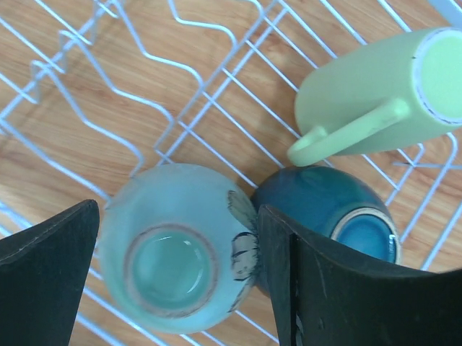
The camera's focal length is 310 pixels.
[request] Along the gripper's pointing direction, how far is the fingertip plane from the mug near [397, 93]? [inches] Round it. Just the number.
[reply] 3
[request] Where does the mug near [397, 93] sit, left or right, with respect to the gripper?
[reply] right
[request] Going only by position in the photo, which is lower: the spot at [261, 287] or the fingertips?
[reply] the spot at [261, 287]
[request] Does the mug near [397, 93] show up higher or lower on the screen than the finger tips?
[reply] higher
